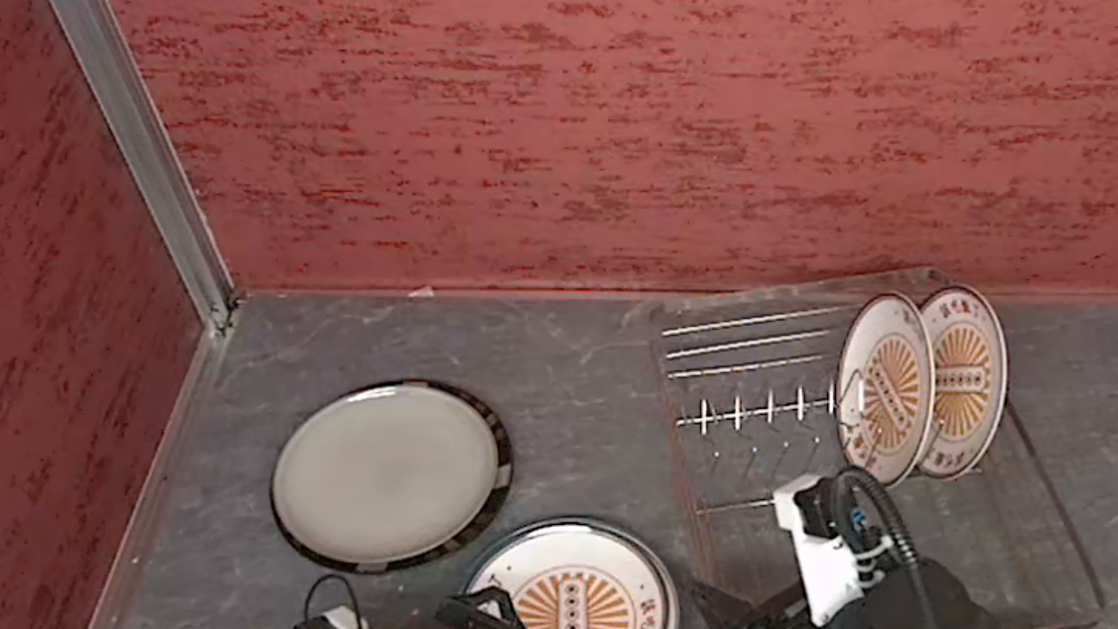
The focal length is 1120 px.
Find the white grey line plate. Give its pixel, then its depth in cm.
(398, 473), 105.7 cm
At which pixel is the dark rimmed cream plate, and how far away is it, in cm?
(378, 476), 105.6 cm
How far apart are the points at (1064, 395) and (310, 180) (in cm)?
81.5
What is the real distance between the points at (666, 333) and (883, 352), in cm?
21.1
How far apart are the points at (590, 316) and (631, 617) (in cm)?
40.0
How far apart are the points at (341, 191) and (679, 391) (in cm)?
41.1
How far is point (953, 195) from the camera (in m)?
1.175
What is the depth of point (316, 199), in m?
1.187
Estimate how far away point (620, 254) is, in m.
1.246
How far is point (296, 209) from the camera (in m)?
1.193
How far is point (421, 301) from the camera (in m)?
1.261
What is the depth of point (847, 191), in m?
1.168
